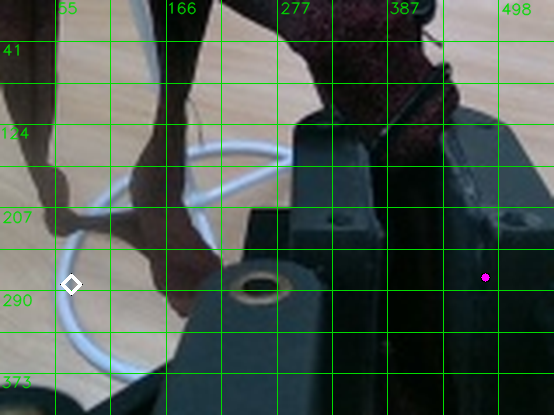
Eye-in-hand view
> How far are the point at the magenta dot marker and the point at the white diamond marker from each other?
About 28.9 cm
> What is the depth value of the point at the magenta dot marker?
About 7.8 cm
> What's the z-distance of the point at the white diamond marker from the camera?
About 34.3 cm
